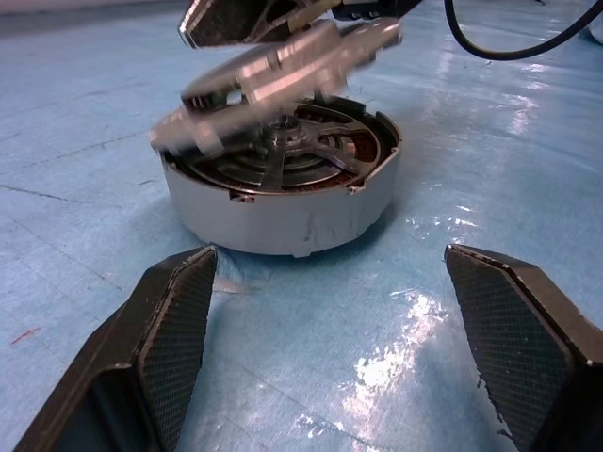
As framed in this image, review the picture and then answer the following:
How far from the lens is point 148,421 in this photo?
0.213 feet

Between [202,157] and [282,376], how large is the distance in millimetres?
78

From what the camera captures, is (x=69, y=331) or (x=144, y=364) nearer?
(x=144, y=364)

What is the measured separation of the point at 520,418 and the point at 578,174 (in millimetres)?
173

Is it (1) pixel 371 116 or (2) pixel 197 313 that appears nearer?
(2) pixel 197 313

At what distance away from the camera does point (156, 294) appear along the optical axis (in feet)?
0.245

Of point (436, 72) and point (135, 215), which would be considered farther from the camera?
point (436, 72)

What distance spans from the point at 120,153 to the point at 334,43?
0.133 m

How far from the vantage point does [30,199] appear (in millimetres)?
154

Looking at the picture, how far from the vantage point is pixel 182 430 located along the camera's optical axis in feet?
0.272

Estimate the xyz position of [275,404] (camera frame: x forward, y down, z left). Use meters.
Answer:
(0.091, 0.044, 0.007)

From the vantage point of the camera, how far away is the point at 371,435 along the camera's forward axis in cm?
8.7

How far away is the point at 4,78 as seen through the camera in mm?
274

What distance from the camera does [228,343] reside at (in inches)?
4.07

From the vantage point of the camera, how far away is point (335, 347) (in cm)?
10.5

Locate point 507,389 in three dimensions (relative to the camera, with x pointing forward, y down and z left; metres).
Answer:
(0.074, 0.033, -0.042)

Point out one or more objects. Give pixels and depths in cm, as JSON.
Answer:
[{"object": "spoked rotor", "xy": [302, 155], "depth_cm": 13.7}, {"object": "motor housing", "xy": [283, 202], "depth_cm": 10.9}, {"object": "lid", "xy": [283, 66], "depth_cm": 9.7}]

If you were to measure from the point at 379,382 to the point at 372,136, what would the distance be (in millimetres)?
95
